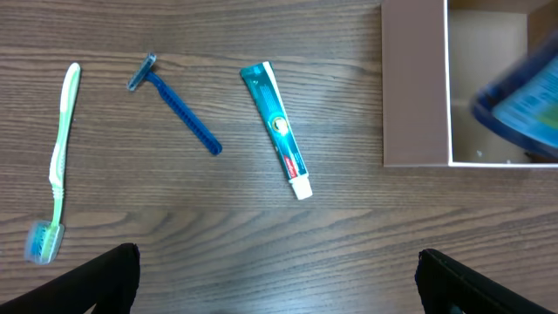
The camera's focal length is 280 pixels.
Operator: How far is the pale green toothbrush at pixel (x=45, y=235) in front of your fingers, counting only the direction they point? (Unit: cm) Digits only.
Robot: 13.0
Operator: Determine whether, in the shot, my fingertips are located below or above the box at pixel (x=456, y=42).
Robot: Below
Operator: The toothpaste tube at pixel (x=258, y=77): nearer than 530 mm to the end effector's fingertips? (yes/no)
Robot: Yes
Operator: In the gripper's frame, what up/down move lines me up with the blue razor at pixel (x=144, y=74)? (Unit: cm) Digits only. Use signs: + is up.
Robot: 2.4
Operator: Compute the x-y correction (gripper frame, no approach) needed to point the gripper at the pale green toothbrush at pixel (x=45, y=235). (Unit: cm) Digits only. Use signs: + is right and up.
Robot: (-21.7, -10.6)
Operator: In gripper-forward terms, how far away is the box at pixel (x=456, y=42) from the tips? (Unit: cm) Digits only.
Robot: 28.0
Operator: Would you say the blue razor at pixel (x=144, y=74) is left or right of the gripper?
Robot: left
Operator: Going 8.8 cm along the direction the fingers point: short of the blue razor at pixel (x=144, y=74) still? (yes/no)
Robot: Yes
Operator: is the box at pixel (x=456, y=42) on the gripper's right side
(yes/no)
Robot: Yes
